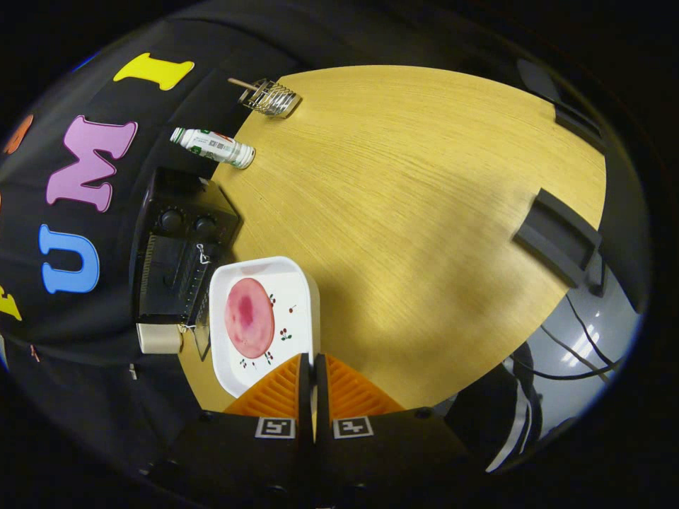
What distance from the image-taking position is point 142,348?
500 millimetres

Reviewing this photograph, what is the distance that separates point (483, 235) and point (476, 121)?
6.20 inches

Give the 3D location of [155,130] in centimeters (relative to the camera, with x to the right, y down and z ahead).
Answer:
(-56.8, -47.4, 45.2)

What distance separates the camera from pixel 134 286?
12.59 inches

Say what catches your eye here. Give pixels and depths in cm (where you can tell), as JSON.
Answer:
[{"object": "white bottle", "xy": [213, 146], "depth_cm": 37.7}, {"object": "black toaster oven", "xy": [175, 240], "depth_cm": 34.6}, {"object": "beige block", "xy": [159, 338], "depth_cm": 54.7}, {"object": "white square plate", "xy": [265, 266]}, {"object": "black bracket", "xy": [556, 237]}, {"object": "small wire rack", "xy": [271, 97]}]

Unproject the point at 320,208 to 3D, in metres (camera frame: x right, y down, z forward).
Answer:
(-0.026, -0.072, 0.313)

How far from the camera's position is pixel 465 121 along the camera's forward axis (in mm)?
197

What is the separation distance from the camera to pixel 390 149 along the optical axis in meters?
0.257

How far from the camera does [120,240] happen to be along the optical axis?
21.56 inches

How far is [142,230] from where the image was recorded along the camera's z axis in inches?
10.99

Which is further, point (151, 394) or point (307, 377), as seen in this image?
point (151, 394)

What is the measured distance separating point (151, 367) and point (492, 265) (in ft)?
4.081

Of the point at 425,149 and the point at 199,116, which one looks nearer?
the point at 425,149

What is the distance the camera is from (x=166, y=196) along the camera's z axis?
293 mm

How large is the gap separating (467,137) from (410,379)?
303 millimetres

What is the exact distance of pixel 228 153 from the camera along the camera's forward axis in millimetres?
412

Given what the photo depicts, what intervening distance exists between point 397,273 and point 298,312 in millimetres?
115

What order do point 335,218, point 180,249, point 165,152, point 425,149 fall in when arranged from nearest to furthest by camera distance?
1. point 425,149
2. point 335,218
3. point 180,249
4. point 165,152
